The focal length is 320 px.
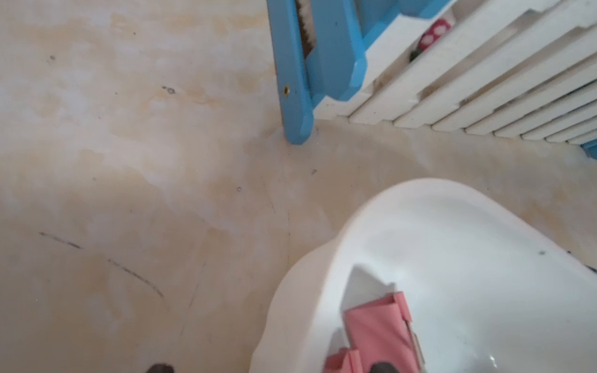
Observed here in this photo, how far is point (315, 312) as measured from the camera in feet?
0.232

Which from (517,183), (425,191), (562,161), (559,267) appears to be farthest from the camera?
(562,161)

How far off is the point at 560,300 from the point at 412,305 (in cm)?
5.6

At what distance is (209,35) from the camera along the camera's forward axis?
0.159 metres

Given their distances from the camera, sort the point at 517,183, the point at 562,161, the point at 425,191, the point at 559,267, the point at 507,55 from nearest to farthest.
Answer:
the point at 425,191 → the point at 559,267 → the point at 507,55 → the point at 517,183 → the point at 562,161

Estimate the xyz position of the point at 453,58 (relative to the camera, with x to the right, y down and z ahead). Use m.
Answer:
(0.065, -0.051, 0.147)

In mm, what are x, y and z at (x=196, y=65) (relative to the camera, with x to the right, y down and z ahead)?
(-50, -54, 150)

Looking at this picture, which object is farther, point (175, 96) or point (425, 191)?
point (175, 96)

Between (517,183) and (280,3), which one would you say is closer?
(280,3)

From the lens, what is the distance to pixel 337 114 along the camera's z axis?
175 mm

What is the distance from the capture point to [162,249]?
0.390 feet

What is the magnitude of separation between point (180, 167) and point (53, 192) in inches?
1.84

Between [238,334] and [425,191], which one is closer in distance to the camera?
[425,191]

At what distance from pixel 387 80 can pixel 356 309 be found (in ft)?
0.343

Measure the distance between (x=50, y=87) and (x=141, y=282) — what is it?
81mm

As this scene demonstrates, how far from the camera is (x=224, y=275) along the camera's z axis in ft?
0.417

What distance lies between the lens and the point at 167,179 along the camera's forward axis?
128 millimetres

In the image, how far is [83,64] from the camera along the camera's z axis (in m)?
0.126

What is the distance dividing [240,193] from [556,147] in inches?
10.77

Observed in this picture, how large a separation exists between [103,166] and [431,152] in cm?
18.3

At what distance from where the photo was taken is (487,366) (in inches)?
6.80

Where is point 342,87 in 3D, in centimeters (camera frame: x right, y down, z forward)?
(1.5, -3.4, 12.0)

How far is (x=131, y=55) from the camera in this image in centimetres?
13.7
